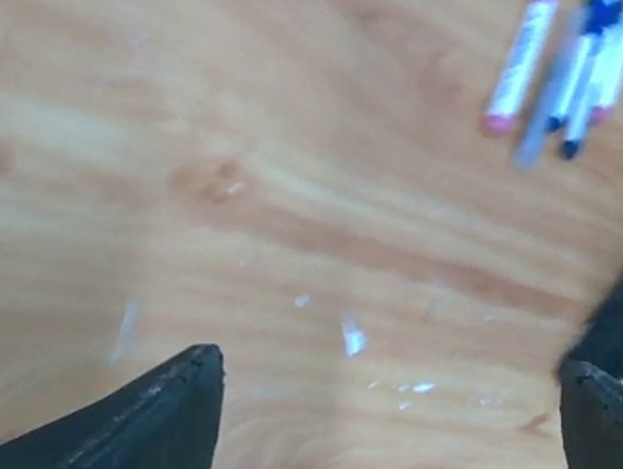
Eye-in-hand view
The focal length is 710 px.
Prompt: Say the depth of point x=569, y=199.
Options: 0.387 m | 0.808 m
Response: 0.387 m

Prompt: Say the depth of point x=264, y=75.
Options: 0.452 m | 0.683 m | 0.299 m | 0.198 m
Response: 0.299 m

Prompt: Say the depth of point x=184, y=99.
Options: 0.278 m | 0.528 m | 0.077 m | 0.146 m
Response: 0.278 m

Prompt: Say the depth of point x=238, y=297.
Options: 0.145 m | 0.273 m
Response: 0.273 m

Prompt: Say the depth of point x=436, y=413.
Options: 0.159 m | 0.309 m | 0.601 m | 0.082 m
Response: 0.309 m

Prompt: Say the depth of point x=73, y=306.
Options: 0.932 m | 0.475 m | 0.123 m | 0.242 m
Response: 0.242 m

